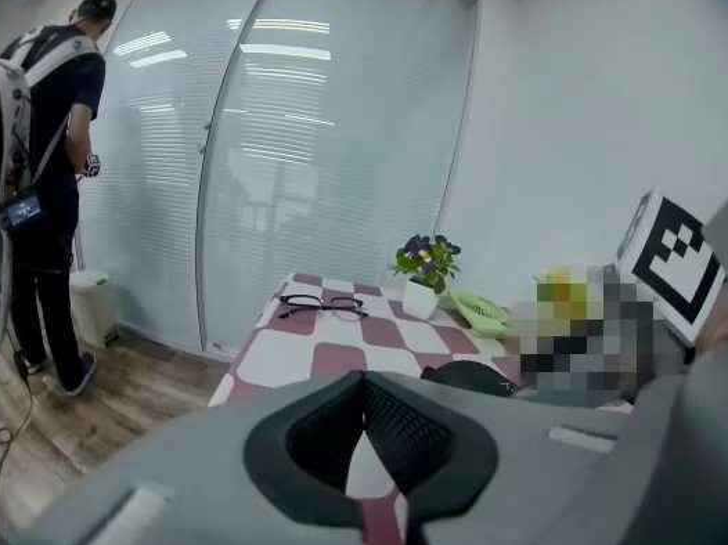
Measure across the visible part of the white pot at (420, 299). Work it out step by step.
Real size ~ 5.9 cm
Edge pixels: (403, 296), (435, 306)
Apparent size = sqrt((435 - 403)**2 + (306 - 296)**2) = 34 px
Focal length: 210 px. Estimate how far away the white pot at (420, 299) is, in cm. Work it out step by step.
Distance from the camera = focal length * real size / apparent size = 210 * 5.9 / 34 = 36.4 cm
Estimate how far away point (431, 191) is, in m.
0.865
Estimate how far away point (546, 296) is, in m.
0.421
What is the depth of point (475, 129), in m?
0.769
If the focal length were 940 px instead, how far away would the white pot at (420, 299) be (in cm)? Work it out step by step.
Distance from the camera = focal length * real size / apparent size = 940 * 5.9 / 34 = 163.1 cm
